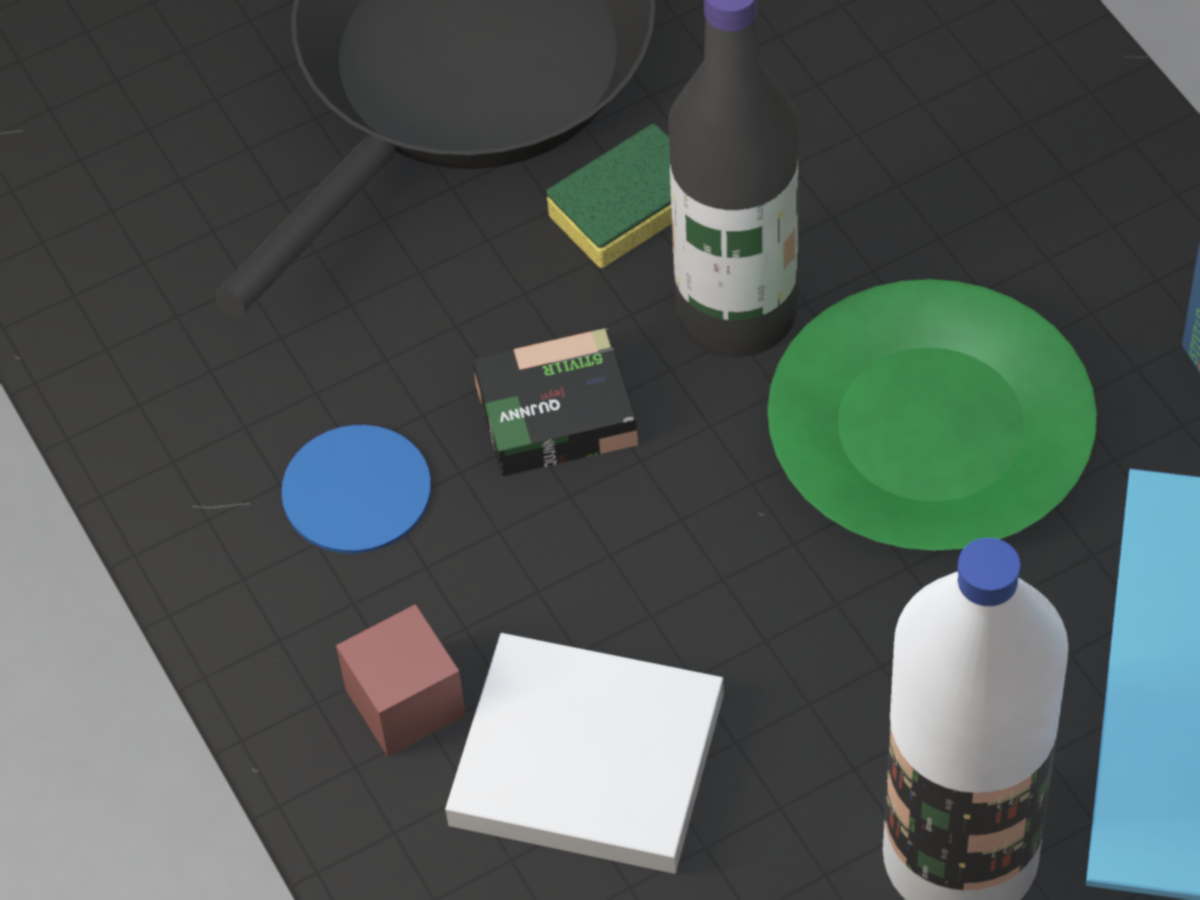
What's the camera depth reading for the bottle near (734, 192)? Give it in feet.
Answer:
~6.4 ft.
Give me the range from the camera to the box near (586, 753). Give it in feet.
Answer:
~6.3 ft.
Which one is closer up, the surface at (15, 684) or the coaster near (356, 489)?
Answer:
The coaster near (356, 489).
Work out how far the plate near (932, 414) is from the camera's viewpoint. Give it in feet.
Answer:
~6.8 ft.
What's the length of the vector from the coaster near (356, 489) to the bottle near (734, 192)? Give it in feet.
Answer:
~1.0 ft.
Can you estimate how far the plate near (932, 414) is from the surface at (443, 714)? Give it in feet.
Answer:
~1.2 ft.
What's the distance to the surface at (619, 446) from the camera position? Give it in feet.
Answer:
~6.8 ft.
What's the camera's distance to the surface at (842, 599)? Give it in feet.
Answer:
~6.6 ft.
